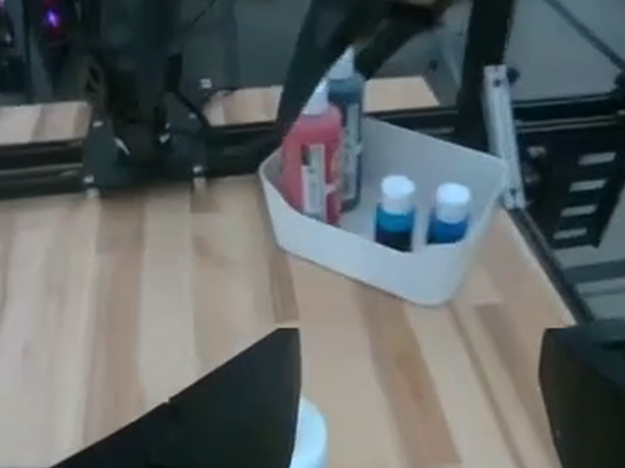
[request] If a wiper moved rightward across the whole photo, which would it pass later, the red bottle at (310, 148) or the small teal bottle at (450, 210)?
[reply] the small teal bottle
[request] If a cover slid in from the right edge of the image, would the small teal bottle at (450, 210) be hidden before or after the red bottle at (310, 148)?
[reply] before
